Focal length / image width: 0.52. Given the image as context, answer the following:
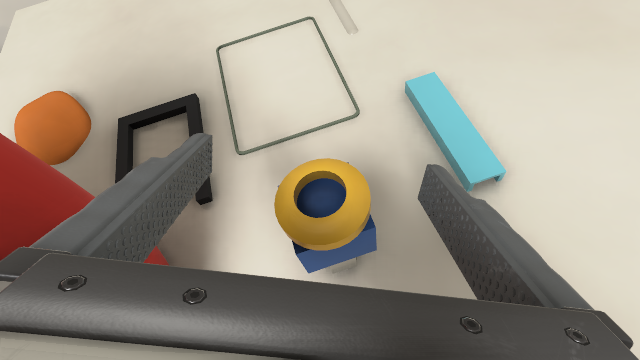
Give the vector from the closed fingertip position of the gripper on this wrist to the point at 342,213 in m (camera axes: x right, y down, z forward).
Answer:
(0.012, 0.024, -0.039)

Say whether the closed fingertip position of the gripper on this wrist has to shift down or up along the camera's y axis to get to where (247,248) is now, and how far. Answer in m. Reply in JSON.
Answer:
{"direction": "down", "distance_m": 0.065}

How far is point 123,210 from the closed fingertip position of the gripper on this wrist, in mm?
116

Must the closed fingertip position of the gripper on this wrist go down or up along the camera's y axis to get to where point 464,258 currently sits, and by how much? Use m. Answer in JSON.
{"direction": "down", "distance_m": 0.042}

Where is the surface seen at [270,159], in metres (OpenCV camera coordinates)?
(-0.048, -0.020, 0.327)

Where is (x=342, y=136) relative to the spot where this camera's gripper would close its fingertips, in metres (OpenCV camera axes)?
(0.022, -0.034, 0.120)

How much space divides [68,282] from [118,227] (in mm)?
40

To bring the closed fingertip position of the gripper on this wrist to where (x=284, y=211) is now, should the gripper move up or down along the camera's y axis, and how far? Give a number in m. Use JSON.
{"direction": "down", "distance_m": 0.024}

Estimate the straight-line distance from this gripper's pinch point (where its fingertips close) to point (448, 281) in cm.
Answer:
12.9

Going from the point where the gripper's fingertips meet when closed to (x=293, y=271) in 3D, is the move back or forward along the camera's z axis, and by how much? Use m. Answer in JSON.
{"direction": "forward", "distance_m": 0.059}

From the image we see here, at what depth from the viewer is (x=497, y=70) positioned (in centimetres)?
34.0

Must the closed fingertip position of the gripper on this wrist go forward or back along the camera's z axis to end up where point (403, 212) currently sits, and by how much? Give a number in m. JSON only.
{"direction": "forward", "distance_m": 0.070}

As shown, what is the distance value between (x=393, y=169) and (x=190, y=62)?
29.2 centimetres

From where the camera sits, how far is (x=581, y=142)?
0.285m

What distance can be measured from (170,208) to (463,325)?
122 millimetres

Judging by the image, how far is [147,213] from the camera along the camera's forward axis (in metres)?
0.125

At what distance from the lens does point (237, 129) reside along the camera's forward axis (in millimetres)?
354

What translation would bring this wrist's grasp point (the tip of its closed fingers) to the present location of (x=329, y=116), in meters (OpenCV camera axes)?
(0.010, -0.057, 0.135)

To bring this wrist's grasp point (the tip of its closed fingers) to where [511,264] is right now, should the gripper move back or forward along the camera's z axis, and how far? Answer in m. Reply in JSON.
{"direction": "back", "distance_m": 0.091}

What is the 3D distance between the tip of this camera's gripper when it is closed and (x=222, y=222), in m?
0.133
